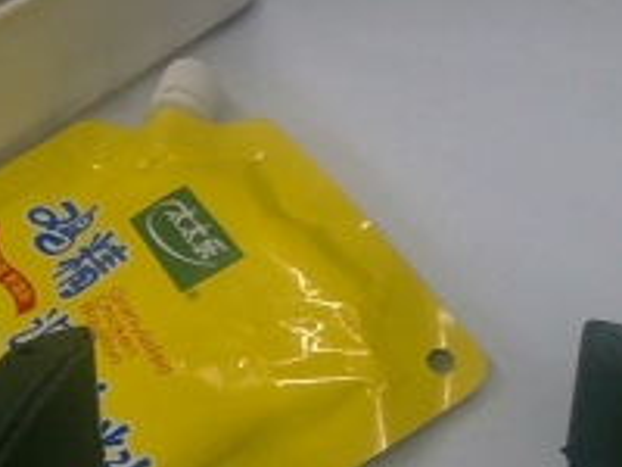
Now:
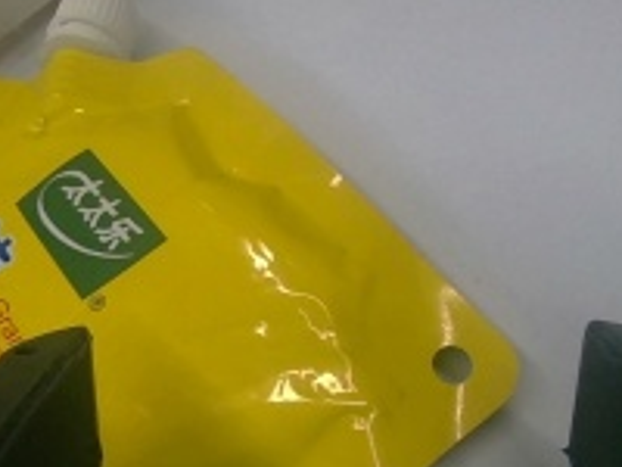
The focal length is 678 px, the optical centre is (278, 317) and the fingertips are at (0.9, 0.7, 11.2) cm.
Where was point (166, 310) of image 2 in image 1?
[241, 306]
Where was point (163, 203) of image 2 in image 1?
[241, 230]
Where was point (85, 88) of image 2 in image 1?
[182, 140]
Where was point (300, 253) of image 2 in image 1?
[338, 274]
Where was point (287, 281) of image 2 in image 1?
[328, 293]
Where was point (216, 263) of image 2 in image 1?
[278, 276]
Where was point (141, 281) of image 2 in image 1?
[224, 283]
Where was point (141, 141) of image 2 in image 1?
[224, 184]
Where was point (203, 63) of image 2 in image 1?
[272, 131]
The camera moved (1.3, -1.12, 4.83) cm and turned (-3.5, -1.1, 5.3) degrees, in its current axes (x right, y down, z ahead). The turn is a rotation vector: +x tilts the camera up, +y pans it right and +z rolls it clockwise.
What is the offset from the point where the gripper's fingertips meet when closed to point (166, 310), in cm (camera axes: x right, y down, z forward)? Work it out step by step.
In image 1: (241, 306)
Lens distortion: small
Corrected for the turn = (241, 306) rotated by (3.5, 1.1, -5.3) degrees = (251, 267)
Parallax in x = 251 − 166 = 85 px
Pixels from centre = 251 − 278 = -27 px
Depth = (focal length × move right − pixels from centre × move ahead) / parallax = (678 × 1.3 − (-27) × 4.83) / 85 = (881.4 − (-130.41)) / 85 = 1011.81 / 85 = 11.9 cm
Right of the camera = (x − centre x) × depth / focal length = (166 − 278) × 11.9 / 678 = -2.0 cm
Down from the camera = (y − centre y) × depth / focal length = (310 − 317) × 11.9 / 678 = -0.1 cm
From the fingertips = (right, down, depth) − fingertips = (-2.0, -0.1, 11.9) − (0.9, 0.7, 11.2) = (-2.9, -0.8, 0.7) cm
Between the fingers? maybe
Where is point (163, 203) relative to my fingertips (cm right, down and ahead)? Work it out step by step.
In image 1: (241, 230)
Lens distortion: small
Corrected for the turn = (241, 230) rotated by (3.5, 1.1, -5.3) degrees = (244, 191)
Parallax in x = 244 − 163 = 81 px
Pixels from centre = 244 − 278 = -34 px
Depth = (focal length × move right − pixels from centre × move ahead) / parallax = (678 × 1.3 − (-34) × 4.83) / 81 = (881.4 − (-164.22)) / 81 = 1045.62 / 81 = 12.9 cm
Right of the camera = (x − centre x) × depth / focal length = (163 − 278) × 12.9 / 678 = -2.2 cm
Down from the camera = (y − centre y) × depth / focal length = (203 − 317) × 12.9 / 678 = -2.2 cm
From the fingertips = (right, down, depth) − fingertips = (-2.2, -2.2, 12.9) − (0.9, 0.7, 11.2) = (-3.1, -2.9, 1.7) cm
Between the fingers? no
